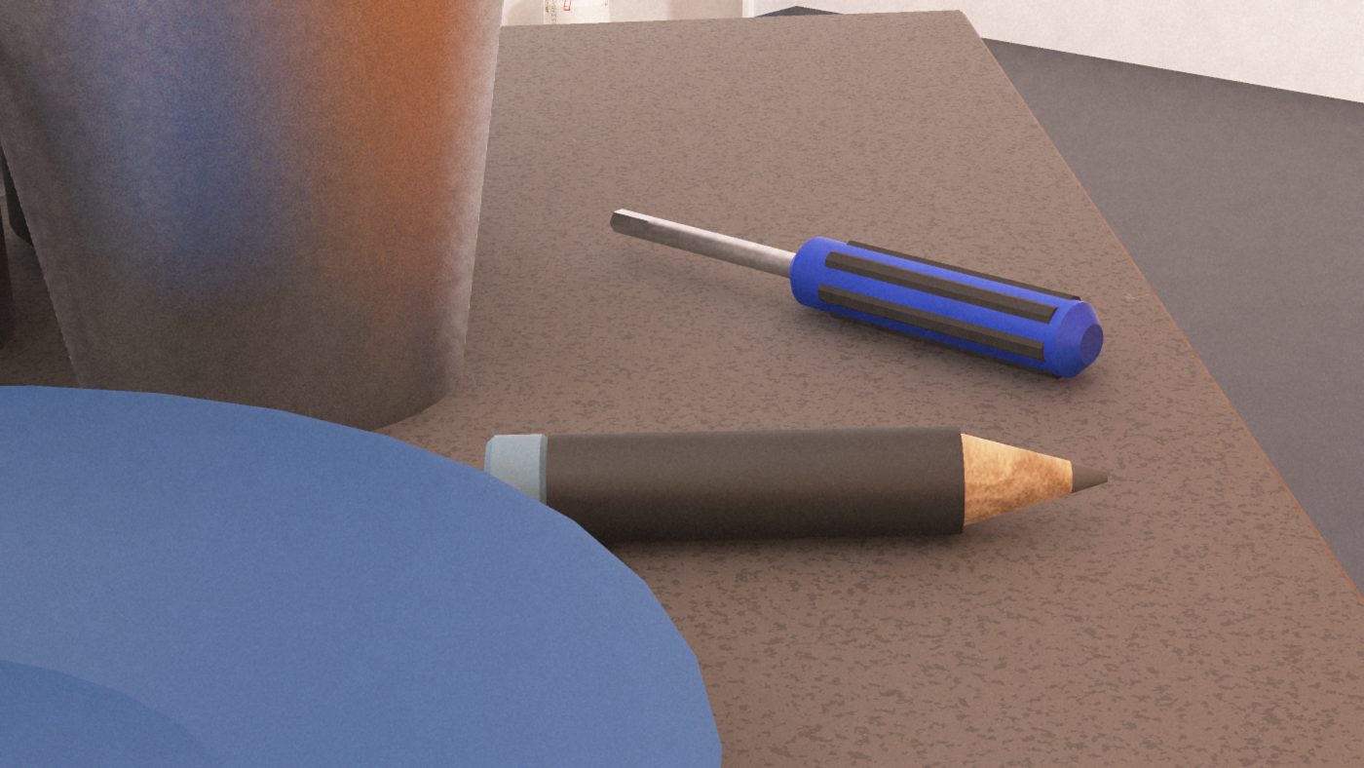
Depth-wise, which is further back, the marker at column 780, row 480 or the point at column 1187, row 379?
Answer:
The point at column 1187, row 379.
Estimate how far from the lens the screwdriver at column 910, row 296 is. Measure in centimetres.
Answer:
About 40.2 cm.
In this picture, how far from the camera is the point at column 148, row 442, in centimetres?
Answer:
About 32.6 cm.
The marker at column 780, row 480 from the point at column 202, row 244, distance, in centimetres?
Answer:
About 9.7 cm.
